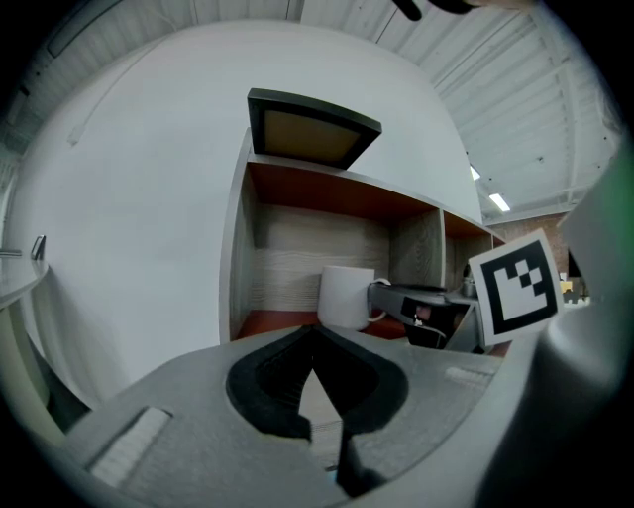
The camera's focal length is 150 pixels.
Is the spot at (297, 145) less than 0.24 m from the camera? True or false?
True
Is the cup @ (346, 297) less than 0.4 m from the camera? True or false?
True
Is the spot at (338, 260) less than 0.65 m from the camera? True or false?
True
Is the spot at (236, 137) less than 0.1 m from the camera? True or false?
False
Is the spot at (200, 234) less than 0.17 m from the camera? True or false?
False
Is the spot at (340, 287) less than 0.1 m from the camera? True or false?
False
